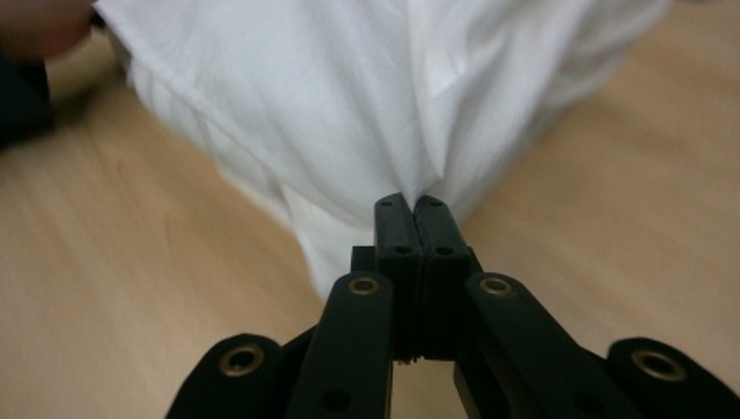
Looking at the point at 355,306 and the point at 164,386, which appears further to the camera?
the point at 164,386

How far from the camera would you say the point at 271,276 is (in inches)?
7.40

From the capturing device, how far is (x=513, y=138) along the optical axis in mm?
137

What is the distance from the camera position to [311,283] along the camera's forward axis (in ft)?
0.600

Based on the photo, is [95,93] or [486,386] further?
[95,93]

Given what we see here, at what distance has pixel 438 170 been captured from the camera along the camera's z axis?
0.130 meters

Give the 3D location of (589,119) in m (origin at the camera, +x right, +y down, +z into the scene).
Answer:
(0.132, -0.054, 0.227)

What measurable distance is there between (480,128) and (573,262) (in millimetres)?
88

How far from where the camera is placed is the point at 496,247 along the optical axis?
0.614 feet

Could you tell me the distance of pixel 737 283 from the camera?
0.165m

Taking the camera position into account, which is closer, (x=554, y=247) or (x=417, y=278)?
(x=417, y=278)

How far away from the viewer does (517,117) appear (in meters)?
0.137

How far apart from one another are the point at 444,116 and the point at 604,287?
0.363 ft

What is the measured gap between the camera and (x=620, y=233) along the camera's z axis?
0.184m

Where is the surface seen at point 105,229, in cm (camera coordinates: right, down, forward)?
(-14.7, 1.1, 21.1)

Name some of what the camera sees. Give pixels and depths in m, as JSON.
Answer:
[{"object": "cloth", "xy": [349, 86], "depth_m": 0.146}]

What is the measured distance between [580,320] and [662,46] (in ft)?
0.702

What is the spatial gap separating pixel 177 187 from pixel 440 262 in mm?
198
